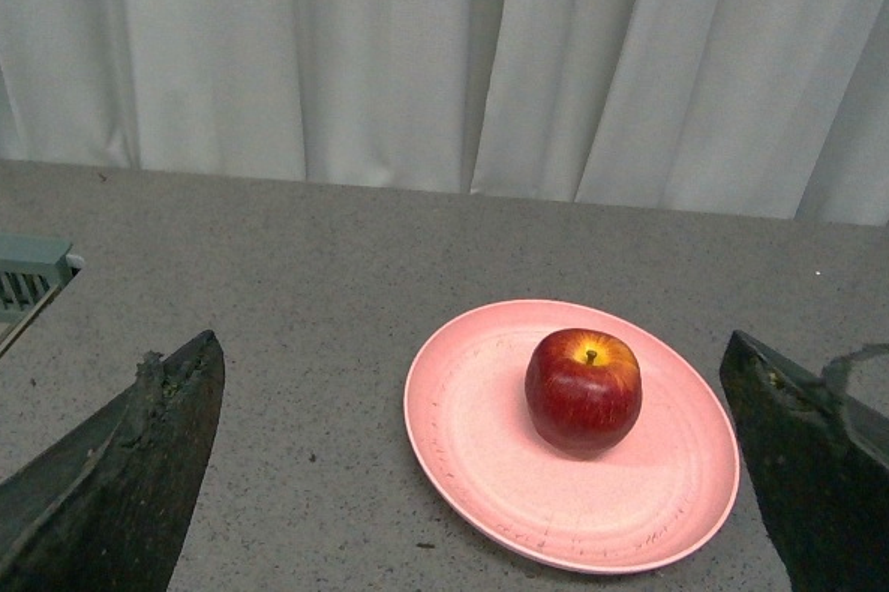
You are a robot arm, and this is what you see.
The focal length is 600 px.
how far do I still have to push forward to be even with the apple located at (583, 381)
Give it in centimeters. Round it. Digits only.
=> 20
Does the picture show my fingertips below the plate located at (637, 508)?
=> no
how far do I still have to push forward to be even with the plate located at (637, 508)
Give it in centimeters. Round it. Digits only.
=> 17
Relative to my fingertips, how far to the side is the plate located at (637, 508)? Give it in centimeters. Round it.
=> 14 right
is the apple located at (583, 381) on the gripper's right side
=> yes
